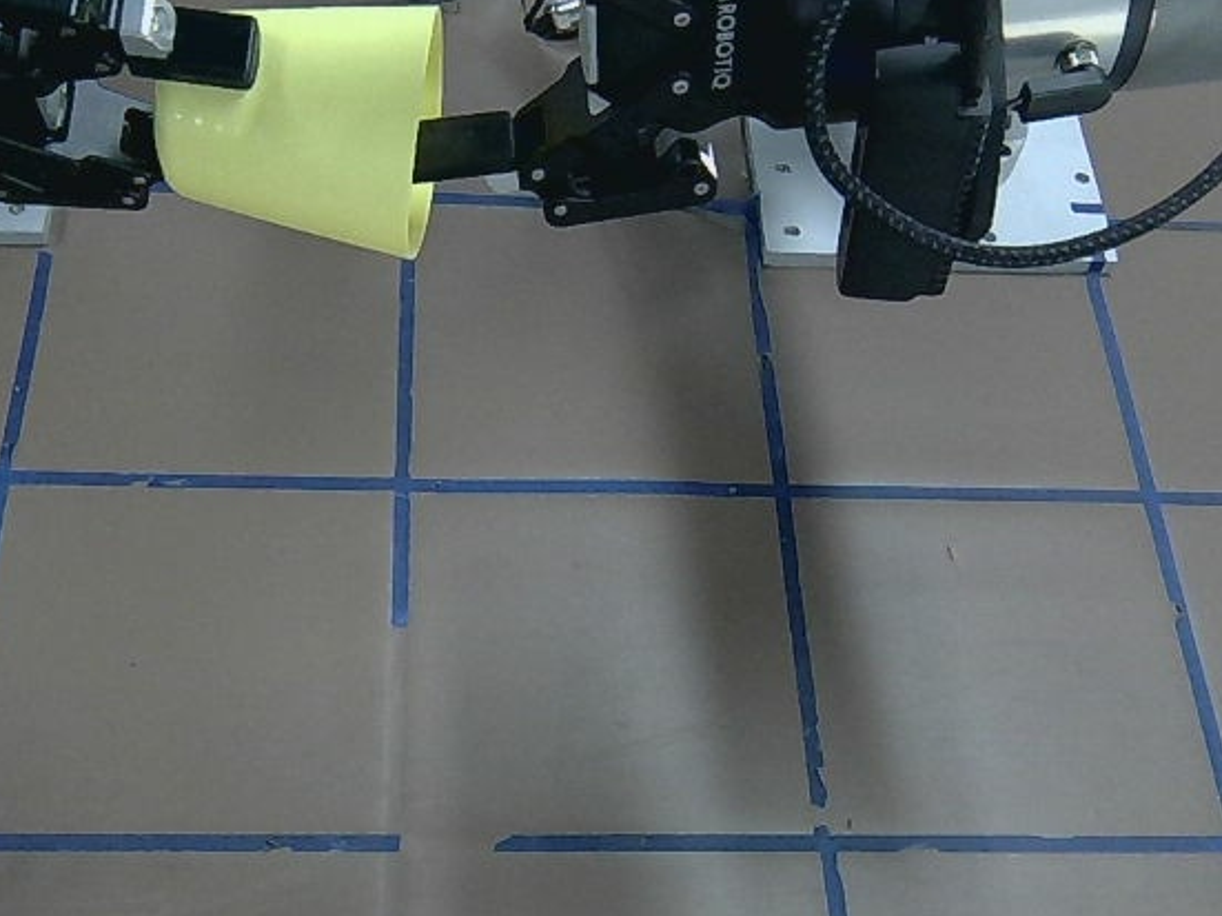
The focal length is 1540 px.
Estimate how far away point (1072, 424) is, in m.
1.024
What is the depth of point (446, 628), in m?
0.915
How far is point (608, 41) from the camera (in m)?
0.466
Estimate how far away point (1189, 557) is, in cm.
96.8
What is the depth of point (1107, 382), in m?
1.039
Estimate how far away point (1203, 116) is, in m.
1.166
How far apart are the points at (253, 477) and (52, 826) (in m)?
0.249
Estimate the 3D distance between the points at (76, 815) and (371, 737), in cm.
16.7
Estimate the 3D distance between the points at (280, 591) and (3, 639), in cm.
16.3
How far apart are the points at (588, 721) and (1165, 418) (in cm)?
45.6
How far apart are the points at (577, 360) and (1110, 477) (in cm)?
35.2
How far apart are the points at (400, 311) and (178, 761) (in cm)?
34.7
